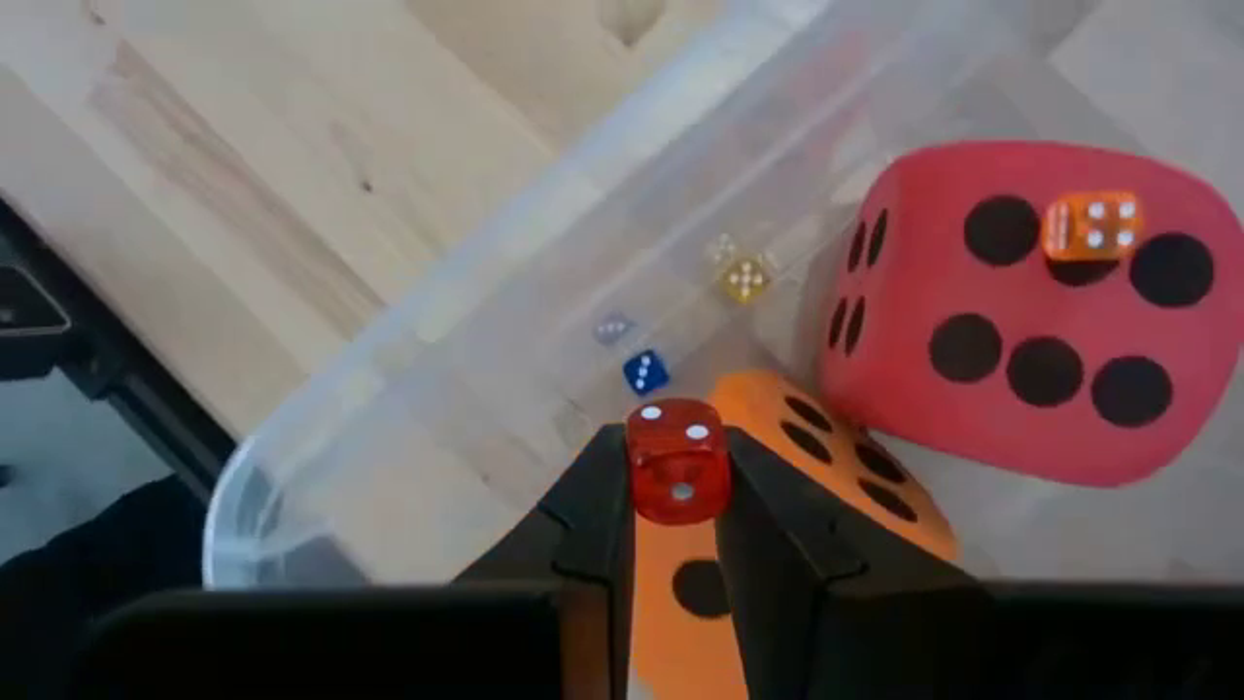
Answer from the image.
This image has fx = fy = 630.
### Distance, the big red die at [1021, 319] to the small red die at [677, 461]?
0.11m

